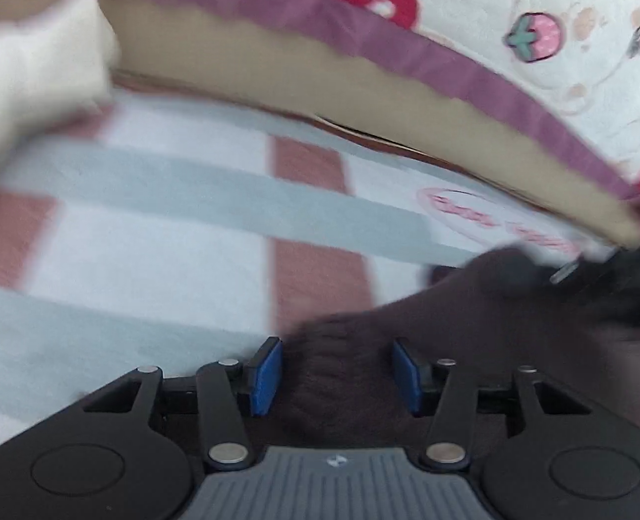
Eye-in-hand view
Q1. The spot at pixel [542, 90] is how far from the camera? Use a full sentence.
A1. Seen from the camera, the spot at pixel [542, 90] lies at a depth of 33 cm.

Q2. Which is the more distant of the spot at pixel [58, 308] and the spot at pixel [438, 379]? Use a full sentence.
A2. As for the spot at pixel [58, 308] and the spot at pixel [438, 379], the farther away is the spot at pixel [58, 308].

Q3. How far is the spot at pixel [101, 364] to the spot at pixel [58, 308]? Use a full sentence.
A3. The distance from the spot at pixel [101, 364] to the spot at pixel [58, 308] is 4 cm.

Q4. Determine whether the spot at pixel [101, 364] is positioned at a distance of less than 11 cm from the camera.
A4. No.

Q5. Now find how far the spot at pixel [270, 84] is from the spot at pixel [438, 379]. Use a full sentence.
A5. As the crow flies, the spot at pixel [438, 379] to the spot at pixel [270, 84] is 31 cm.

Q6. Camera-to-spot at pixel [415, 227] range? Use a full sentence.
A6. The camera is separated from the spot at pixel [415, 227] by 31 cm.

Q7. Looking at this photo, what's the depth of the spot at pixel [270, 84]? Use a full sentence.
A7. Relative to the camera, the spot at pixel [270, 84] sits at a depth of 32 cm.

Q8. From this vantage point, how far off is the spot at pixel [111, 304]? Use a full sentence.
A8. From the viewpoint of this photo, the spot at pixel [111, 304] is 17 cm away.

